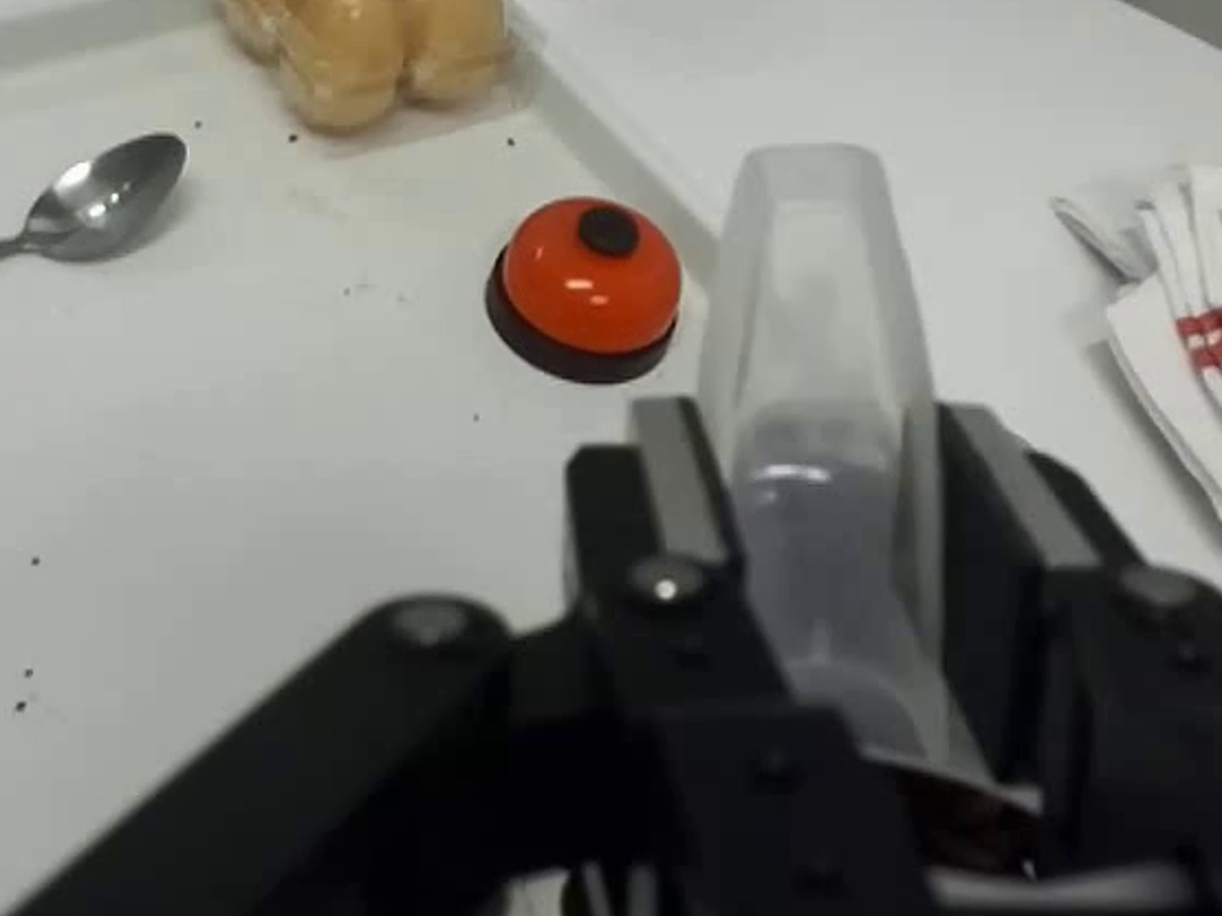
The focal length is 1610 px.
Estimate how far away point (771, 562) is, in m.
0.16
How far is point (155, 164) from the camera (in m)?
0.56
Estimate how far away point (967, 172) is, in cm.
71.4
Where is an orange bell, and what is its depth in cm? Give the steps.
Pixel: (591, 274)
Edges: (498, 260), (675, 319)
Apparent span = sqrt((675 - 498)**2 + (319 - 260)**2) = 187 px
Physical span ~ 6.6 cm
Depth = focal length * physical span / apparent span = 1610 * 6.6 / 187 = 56.8 cm
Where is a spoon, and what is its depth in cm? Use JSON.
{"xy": [93, 212], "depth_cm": 55.6}
